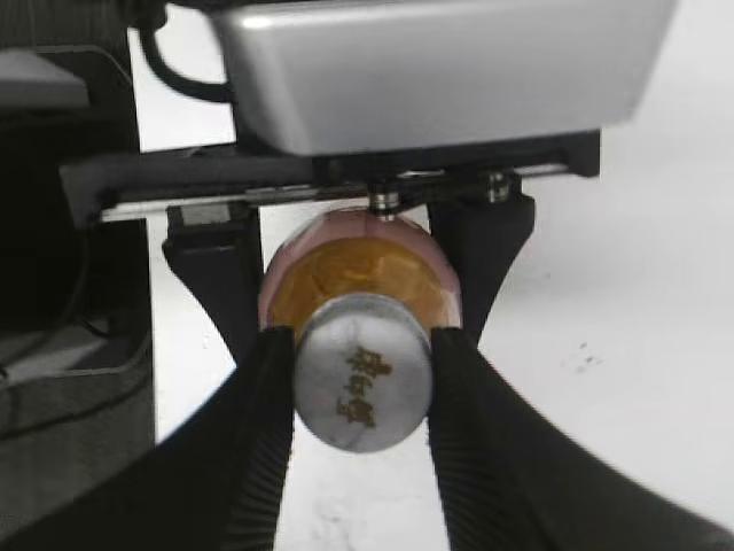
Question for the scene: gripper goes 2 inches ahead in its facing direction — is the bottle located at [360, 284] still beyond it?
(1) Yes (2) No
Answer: (2)
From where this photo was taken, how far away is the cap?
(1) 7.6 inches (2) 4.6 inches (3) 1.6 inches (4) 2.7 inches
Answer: (2)
